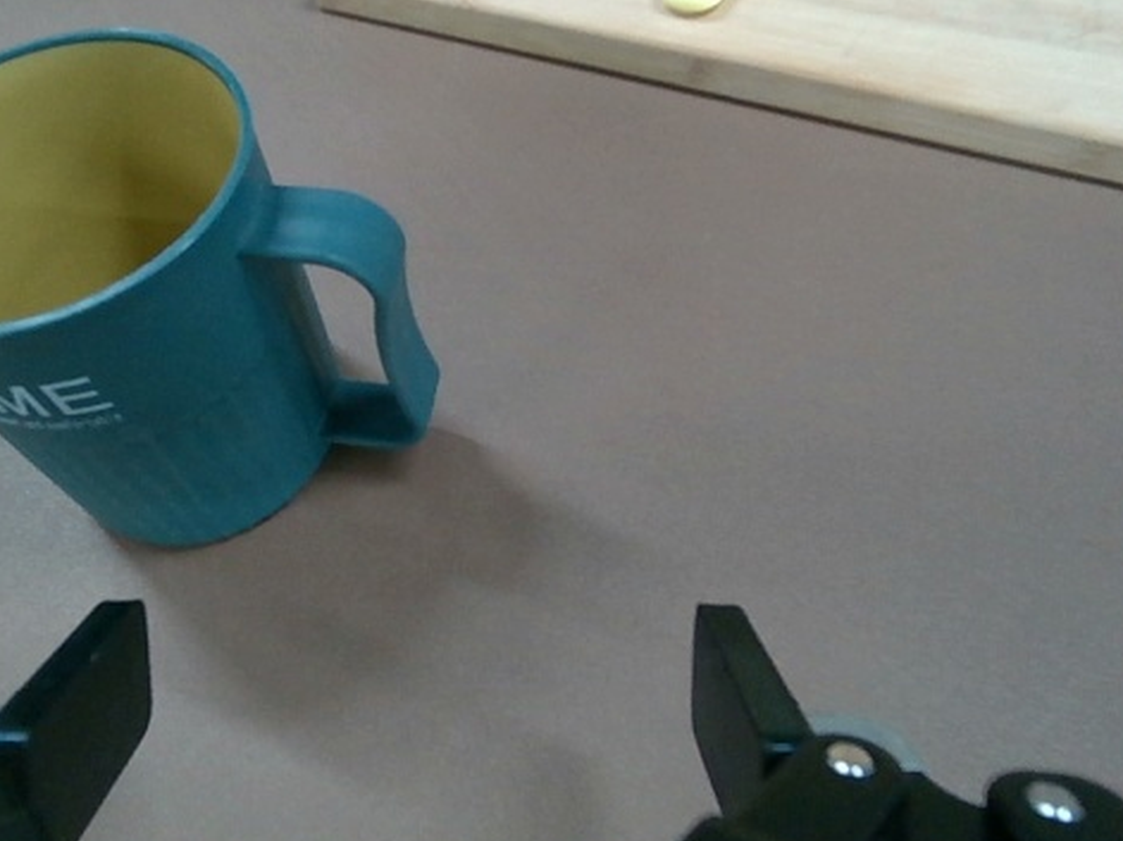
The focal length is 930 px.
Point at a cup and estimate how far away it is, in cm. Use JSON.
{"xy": [67, 229], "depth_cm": 23.4}
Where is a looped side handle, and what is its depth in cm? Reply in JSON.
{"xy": [342, 229], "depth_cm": 17.8}
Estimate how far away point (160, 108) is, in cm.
21.1
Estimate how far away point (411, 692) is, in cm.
20.2
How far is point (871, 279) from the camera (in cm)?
25.5
